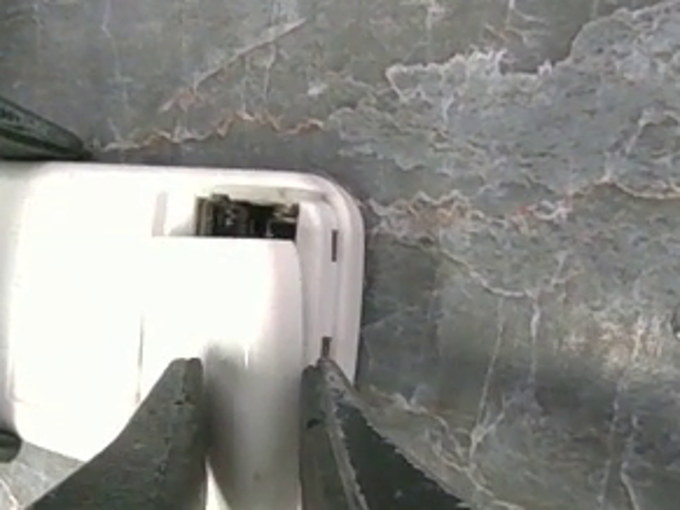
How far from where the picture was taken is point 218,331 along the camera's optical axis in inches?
6.03

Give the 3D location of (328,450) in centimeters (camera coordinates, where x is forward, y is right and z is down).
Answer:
(10.7, -0.1, 2.1)

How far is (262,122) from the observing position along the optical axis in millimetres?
177

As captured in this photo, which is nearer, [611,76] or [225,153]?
[611,76]

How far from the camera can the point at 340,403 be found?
4.80 inches

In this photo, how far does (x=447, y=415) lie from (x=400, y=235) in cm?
2.9

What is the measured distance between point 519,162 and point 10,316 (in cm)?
10.1

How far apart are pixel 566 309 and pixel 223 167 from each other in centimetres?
7.0

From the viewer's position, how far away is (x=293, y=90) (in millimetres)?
174

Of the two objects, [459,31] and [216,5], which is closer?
[459,31]

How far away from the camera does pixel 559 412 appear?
14.5 cm

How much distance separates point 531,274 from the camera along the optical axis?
14.7 centimetres

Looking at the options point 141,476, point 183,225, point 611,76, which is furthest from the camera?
point 183,225

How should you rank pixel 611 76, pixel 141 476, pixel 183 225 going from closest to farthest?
pixel 141 476
pixel 611 76
pixel 183 225

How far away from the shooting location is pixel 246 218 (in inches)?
6.29

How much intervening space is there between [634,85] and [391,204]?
0.042 m

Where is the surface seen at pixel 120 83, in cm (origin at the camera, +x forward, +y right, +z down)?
(19.9, -4.4, -3.4)

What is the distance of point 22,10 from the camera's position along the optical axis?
219mm

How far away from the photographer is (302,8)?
173 millimetres

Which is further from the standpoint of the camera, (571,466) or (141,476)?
(571,466)

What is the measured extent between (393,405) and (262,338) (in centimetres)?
2.6

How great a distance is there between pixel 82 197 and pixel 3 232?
23mm

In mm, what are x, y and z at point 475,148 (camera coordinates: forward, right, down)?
(153, 20, -16)
